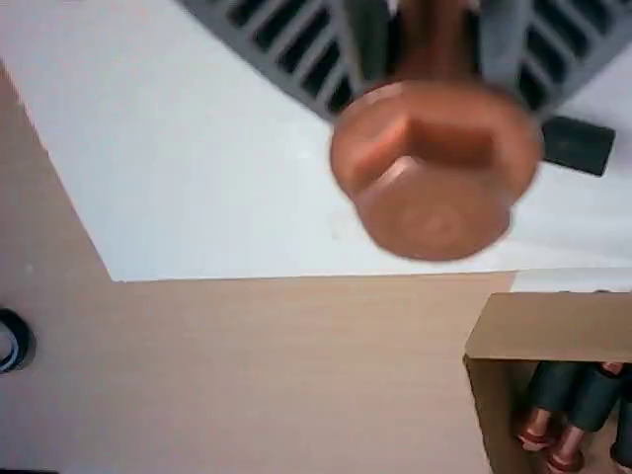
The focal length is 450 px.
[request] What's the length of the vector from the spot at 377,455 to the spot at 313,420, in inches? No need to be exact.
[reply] 2 in
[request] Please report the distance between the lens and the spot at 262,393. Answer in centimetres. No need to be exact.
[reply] 31 cm
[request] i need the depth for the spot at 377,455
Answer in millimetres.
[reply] 308 mm
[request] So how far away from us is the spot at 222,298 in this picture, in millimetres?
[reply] 300 mm
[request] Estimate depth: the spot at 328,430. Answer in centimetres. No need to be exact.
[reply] 31 cm
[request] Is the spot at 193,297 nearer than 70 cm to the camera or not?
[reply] Yep
